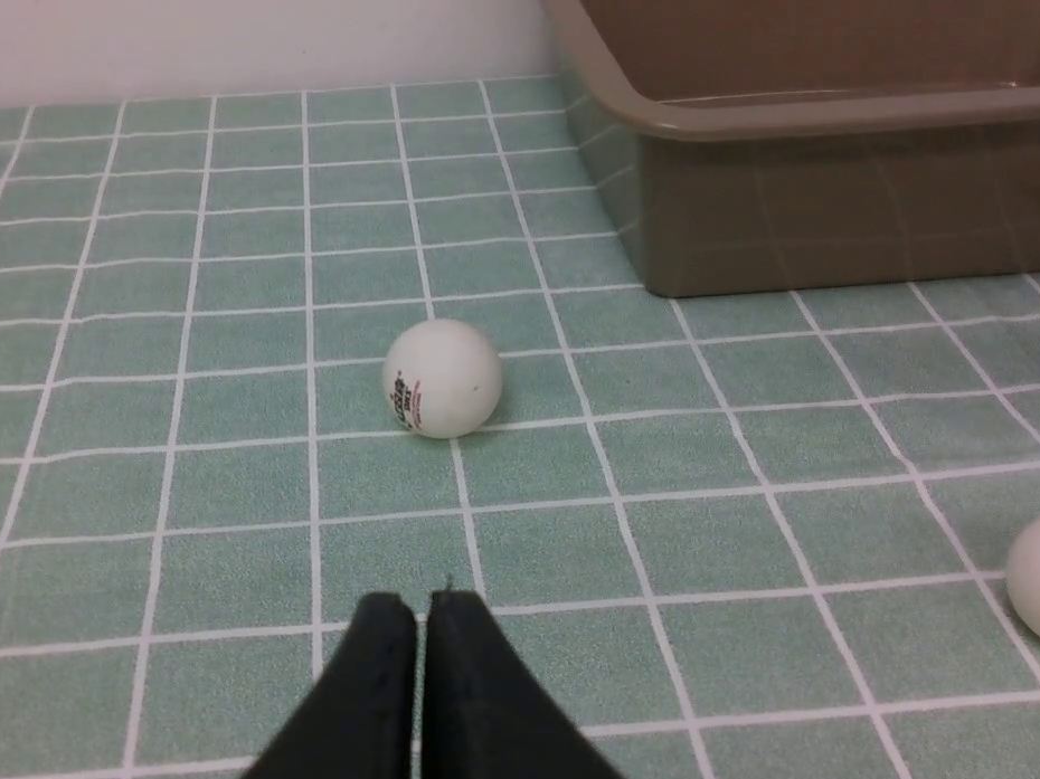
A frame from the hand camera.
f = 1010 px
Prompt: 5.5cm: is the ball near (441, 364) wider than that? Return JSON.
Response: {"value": false}

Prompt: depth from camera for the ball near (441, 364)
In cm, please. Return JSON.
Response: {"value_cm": 31}

